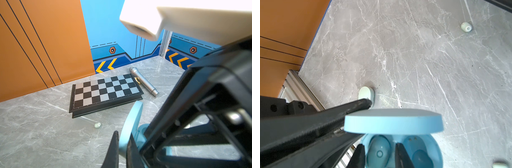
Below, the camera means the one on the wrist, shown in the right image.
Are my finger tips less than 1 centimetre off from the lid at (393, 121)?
No
